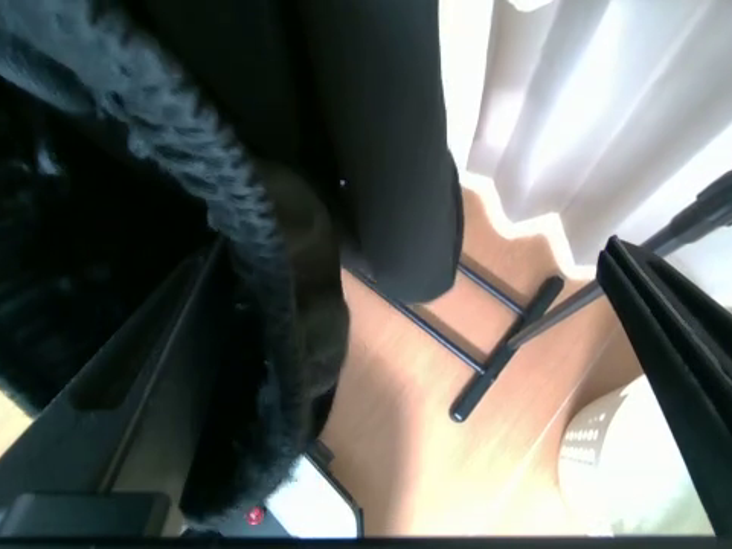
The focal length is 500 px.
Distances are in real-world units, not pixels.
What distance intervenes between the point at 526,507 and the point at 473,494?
0.378ft

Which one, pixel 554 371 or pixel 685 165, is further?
pixel 554 371

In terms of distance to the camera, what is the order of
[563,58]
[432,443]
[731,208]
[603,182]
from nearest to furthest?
[731,208] < [563,58] < [603,182] < [432,443]

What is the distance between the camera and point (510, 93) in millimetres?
869

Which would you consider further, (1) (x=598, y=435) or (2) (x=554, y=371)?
(2) (x=554, y=371)

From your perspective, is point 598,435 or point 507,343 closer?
point 598,435

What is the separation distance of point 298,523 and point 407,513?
0.325 m

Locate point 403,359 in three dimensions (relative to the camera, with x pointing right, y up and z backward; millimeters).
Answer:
(86, -194, -1135)

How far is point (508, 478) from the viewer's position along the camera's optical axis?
105.2 cm

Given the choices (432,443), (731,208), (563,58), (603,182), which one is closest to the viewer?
(731,208)

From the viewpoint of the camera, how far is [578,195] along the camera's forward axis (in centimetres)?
101.8

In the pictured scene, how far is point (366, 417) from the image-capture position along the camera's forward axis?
3.611 feet

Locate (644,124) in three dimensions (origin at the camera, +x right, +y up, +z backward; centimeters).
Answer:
(41.7, 22.5, -72.4)

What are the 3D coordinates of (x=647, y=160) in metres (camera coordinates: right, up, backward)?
(0.437, 0.176, -0.750)

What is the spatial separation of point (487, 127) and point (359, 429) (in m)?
0.694

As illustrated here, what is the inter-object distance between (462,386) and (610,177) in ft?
1.760

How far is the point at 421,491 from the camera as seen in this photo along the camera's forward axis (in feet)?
3.449

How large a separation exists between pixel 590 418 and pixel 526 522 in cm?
29.3

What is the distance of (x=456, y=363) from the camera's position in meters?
1.126

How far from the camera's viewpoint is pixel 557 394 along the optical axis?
43.26 inches

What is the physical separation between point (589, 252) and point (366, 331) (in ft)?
1.726

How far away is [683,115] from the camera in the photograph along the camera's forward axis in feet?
2.092

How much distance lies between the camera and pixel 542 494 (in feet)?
3.412
